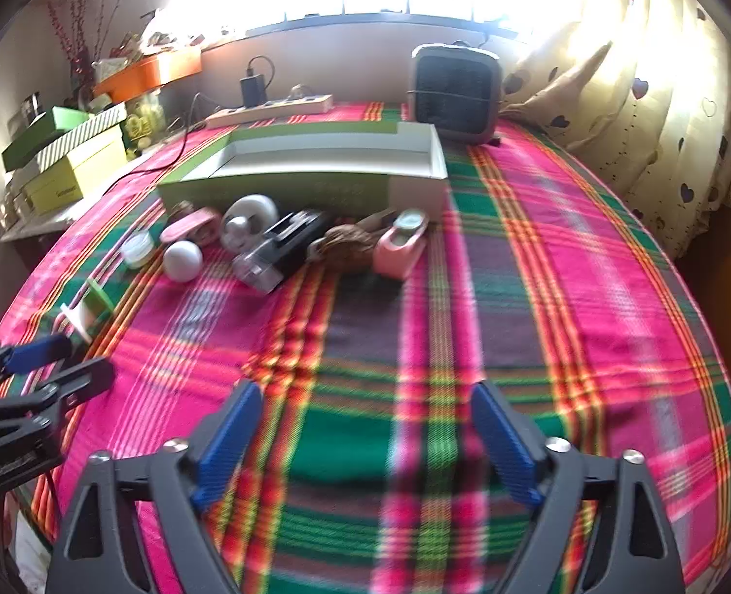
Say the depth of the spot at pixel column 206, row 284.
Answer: 17.0 centimetres
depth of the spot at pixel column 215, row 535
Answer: 7.6 centimetres
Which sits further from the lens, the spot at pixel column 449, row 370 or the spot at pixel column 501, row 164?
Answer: the spot at pixel column 501, row 164
